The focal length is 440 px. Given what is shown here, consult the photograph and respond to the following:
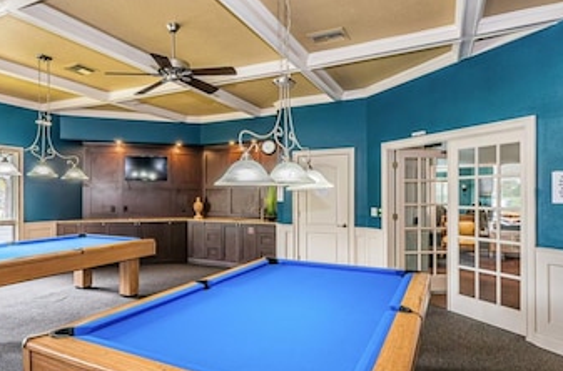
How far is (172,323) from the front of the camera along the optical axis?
1.78 m

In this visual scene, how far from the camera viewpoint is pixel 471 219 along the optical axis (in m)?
4.88

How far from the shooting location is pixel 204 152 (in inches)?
347

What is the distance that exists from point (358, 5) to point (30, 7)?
261cm

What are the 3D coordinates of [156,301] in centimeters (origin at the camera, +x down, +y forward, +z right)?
(57, 201, -62)

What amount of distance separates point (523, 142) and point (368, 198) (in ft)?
7.41

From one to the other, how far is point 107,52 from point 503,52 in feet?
12.2

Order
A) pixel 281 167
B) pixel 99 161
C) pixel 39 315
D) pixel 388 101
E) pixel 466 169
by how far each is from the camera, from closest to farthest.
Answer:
1. pixel 281 167
2. pixel 39 315
3. pixel 466 169
4. pixel 388 101
5. pixel 99 161

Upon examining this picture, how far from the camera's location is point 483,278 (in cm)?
469

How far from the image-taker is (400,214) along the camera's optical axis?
5896mm

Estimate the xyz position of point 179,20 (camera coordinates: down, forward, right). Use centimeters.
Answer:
(-142, 397, -93)

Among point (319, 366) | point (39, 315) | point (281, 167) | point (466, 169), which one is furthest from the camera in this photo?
point (466, 169)

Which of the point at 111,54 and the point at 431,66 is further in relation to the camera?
the point at 431,66

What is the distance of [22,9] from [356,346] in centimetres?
345

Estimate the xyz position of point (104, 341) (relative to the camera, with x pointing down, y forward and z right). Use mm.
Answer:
(573, 1459, -651)

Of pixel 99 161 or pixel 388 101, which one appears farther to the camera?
pixel 99 161

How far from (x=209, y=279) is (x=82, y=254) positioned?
2.20 m

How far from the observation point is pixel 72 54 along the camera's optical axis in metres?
4.69

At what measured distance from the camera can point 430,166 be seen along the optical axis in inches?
239

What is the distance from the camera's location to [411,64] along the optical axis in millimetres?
5452

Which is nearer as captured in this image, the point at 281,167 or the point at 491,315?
the point at 281,167

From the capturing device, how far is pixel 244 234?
7784 millimetres

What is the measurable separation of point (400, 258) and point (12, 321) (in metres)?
4.68
